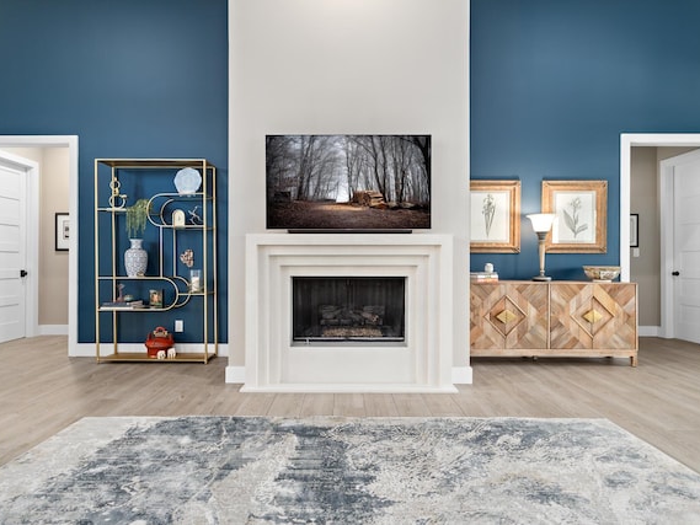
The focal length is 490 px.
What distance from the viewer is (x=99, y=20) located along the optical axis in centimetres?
493

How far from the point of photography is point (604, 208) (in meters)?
4.95

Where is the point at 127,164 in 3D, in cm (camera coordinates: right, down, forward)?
(-219, -97, 475)

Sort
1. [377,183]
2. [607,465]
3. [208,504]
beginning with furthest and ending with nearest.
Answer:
[377,183] > [607,465] > [208,504]

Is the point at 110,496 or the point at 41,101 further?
the point at 41,101

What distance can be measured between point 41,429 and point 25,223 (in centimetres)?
424

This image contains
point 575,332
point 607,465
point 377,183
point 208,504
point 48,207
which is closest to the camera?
point 208,504

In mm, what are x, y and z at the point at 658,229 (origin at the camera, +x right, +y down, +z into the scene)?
(3898, -419, 6188)

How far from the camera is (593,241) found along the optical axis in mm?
4961

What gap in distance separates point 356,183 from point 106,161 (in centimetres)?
254

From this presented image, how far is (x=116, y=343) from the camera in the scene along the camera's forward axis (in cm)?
482

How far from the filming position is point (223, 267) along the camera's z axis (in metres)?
4.91

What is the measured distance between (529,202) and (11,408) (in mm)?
4688

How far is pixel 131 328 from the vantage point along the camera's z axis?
194 inches

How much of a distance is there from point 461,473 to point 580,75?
14.5 feet

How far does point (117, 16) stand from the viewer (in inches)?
194

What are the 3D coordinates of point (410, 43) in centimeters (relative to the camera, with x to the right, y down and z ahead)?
(48, -175, 389)

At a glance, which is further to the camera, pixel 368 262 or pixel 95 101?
pixel 95 101

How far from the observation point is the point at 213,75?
4938 mm

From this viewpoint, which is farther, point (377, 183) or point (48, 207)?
point (48, 207)

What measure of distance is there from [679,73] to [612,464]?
4502 millimetres

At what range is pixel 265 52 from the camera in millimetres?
3876

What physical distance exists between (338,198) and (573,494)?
7.93ft
